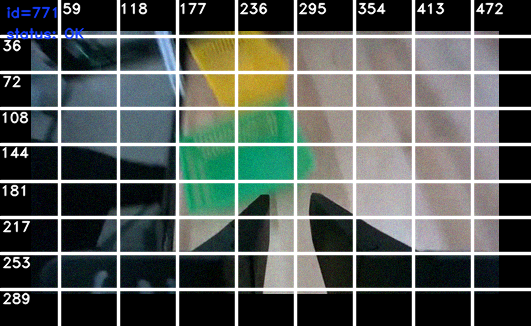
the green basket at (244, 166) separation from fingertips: 9.6 inches
